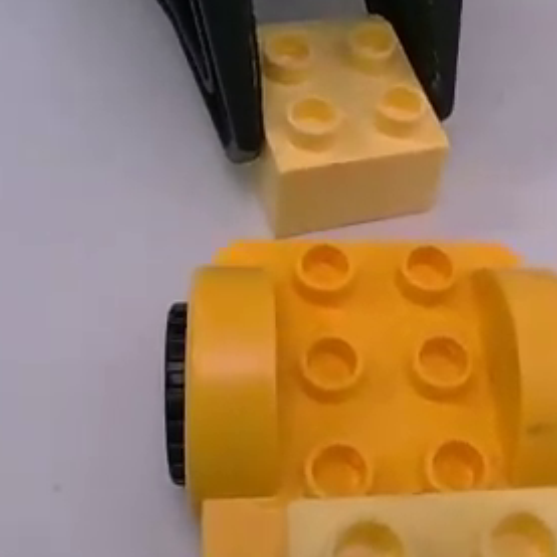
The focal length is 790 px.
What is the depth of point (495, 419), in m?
0.114
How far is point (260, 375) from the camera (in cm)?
10.2
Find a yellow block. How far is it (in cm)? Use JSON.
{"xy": [356, 143], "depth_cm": 13.9}
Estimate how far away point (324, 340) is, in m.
0.114
